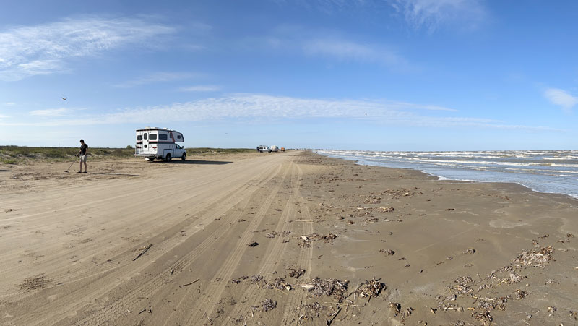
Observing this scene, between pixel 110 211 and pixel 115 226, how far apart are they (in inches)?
57.2

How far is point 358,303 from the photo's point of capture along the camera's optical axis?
335 cm

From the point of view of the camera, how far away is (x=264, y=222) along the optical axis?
22.0 ft

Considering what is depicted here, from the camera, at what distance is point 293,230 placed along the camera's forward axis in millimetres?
6145

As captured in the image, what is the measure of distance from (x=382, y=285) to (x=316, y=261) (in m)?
1.11

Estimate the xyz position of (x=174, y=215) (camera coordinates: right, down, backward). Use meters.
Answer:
(-2.77, 1.28, -7.00)

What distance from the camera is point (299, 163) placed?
1227 inches

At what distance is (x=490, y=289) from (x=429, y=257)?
1108 mm

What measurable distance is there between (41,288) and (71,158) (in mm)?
30204

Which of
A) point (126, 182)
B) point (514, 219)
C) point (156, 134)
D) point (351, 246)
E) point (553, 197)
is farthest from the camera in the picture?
point (156, 134)

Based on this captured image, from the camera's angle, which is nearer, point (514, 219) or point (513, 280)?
point (513, 280)

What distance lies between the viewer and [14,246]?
467 cm

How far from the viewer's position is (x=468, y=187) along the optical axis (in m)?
12.3

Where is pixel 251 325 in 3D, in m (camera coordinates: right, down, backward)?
(-0.38, 1.66, -2.96)

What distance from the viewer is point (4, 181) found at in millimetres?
11656

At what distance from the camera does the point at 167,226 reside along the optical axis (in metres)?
6.12

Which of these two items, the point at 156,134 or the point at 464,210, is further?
the point at 156,134

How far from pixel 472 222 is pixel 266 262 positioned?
492 centimetres

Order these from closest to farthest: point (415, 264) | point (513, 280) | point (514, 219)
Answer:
point (513, 280) → point (415, 264) → point (514, 219)

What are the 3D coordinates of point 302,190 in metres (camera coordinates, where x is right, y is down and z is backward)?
(0.55, 1.12, -11.85)

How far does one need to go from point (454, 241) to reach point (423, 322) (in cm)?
283

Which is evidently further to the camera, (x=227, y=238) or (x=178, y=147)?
(x=178, y=147)

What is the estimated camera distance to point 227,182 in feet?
44.0
